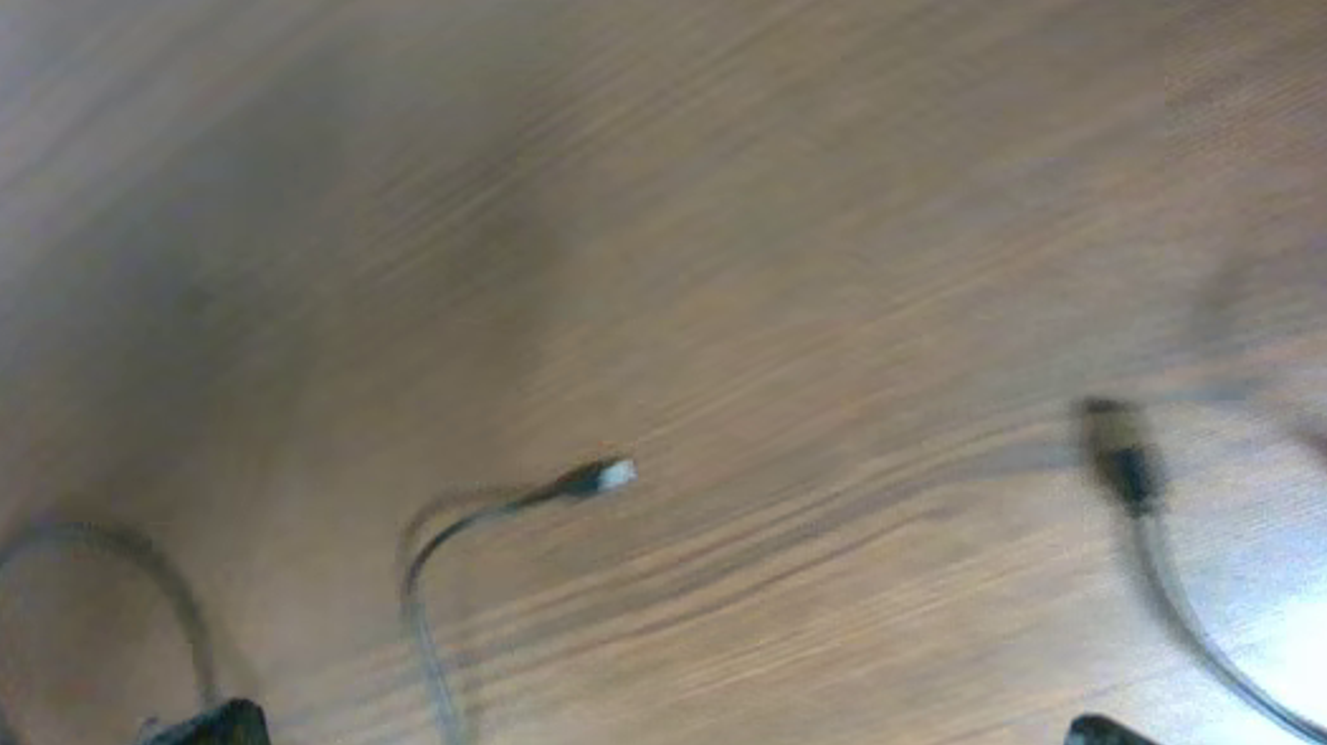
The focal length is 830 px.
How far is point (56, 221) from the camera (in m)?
0.404
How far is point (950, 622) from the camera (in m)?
0.287
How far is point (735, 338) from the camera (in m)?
0.307
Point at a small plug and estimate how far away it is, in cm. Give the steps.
Location: (1115, 424)
Edges: (1104, 399), (1137, 513)
Apparent span = sqrt((1137 - 1104)**2 + (513 - 399)**2) = 119 px
True span ~ 3.9 cm
Distance from the camera = focal length * true span / apparent span = 830 * 3.9 / 119 = 27.2 cm
